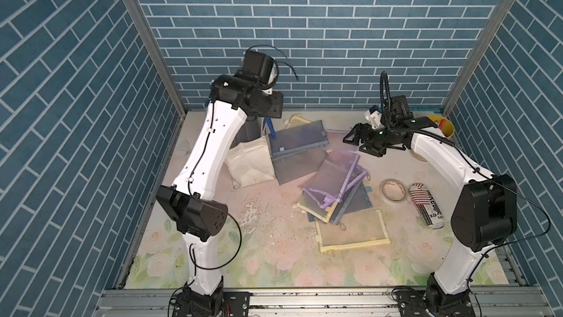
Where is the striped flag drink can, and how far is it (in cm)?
(423, 199), 92.7 cm
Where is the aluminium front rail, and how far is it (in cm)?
(133, 309), 75.9 cm
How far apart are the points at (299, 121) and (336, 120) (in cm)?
17.3
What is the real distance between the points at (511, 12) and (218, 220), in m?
1.065
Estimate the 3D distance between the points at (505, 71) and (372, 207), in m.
0.628
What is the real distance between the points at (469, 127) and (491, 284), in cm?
57.2
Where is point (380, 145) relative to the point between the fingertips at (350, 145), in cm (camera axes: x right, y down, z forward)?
6.7, -0.3, -10.7
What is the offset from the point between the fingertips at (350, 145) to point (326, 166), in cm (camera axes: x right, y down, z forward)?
-7.0, 8.4, 12.8
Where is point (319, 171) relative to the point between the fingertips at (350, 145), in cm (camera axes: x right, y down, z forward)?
-9.7, 9.8, 10.5
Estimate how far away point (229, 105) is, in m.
0.518
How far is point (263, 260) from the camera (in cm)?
83.1
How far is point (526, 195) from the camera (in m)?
0.822
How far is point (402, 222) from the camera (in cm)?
91.3
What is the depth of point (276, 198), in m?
0.964
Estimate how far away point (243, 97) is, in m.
0.528
